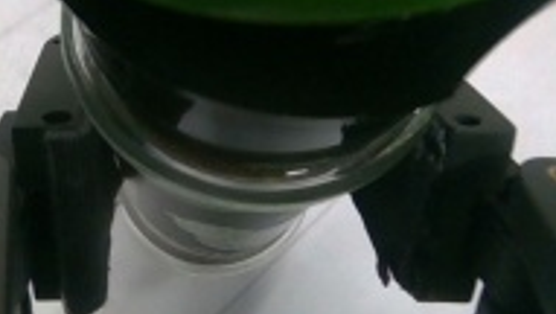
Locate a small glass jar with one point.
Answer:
(234,204)

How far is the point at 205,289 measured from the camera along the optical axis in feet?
0.485

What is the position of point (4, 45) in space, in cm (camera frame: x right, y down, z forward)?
(-7.3, -3.0, 15.9)

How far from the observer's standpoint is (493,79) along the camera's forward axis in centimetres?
18.2

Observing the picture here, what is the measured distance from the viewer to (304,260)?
155 millimetres

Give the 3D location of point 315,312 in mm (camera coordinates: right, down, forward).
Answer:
(8, 36, 152)

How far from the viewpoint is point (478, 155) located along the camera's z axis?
0.083 metres

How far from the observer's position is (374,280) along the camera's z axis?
0.157m

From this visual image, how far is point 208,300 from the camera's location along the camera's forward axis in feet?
0.483

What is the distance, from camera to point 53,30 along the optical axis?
0.535ft

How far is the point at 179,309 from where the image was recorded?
5.72 inches
